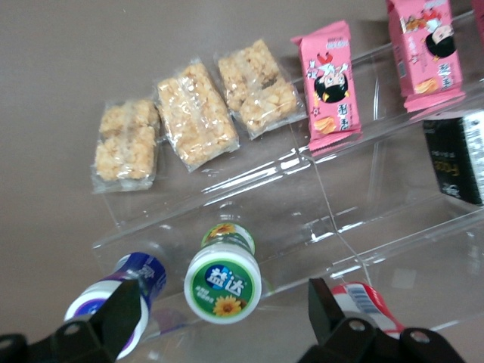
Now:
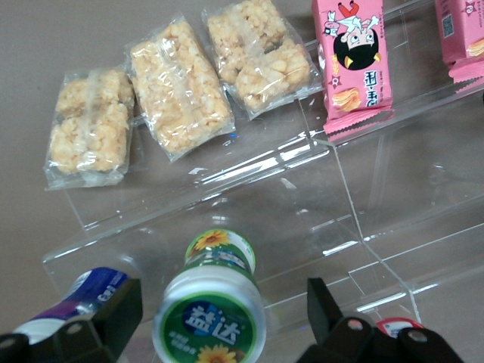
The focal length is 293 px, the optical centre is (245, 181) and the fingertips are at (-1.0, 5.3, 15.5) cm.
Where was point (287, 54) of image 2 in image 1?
[280, 90]
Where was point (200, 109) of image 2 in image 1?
[212, 131]
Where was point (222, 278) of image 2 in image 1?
[232, 251]
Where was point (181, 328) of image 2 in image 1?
[204, 284]
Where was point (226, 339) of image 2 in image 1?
[234, 292]
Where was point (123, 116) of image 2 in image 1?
[152, 136]
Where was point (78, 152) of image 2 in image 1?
[117, 164]
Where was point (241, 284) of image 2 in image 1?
[245, 255]
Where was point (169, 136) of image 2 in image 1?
[188, 152]
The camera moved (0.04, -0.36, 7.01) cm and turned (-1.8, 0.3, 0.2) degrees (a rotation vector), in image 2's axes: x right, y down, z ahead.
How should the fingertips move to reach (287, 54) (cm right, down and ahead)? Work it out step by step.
Same point in image 1: (280, 90)
Lens distortion: small
Without the rotation = (280, 90) rotated by (1.8, -0.3, -0.2) degrees = (278, 80)
Disparity in y = 80 − 54 = 26 px
Pixels from centre = 80 − 181 = -101 px
Depth = (focal length × move down − pixels from centre × move ahead) ÷ disparity = (293 × (-0.36) − (-101) × 7.01) ÷ 26 = (-105.48 − (-708.01)) ÷ 26 = 602.53 ÷ 26 = 23.2 cm
Right of the camera ≈ 3.4 cm
Down from the camera ≈ -10.2 cm
Offset = (right, down, depth) − fingertips = (3.4, -10.2, 23.2) − (-1.0, 5.3, 15.5) = (4.4, -15.5, 7.7) cm
Between the fingers? no
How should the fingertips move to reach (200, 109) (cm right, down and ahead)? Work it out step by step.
Same point in image 1: (212, 131)
Lens distortion: small
Without the rotation = (212, 131) rotated by (1.8, -0.3, -0.2) degrees = (210, 122)
Disparity in y = 122 − 109 = 13 px
Pixels from centre = 122 − 181 = -59 px
Depth = (focal length × move down − pixels from centre × move ahead) ÷ disparity = (293 × (-0.36) − (-59) × 7.01) ÷ 13 = (-105.48 − (-413.59)) ÷ 13 = 308.11 ÷ 13 = 23.7 cm
Right of the camera = (x − centre x) × depth ÷ focal length = (200 − 245) × 23.7 ÷ 293 = -3.6 cm
Down from the camera = (y − centre y) × depth ÷ focal length = (109 − 181) × 23.7 ÷ 293 = -5.8 cm
Offset = (right, down, depth) − fingertips = (-3.6, -5.8, 23.7) − (-1.0, 5.3, 15.5) = (-2.6, -11.1, 8.2) cm
Between the fingers? no
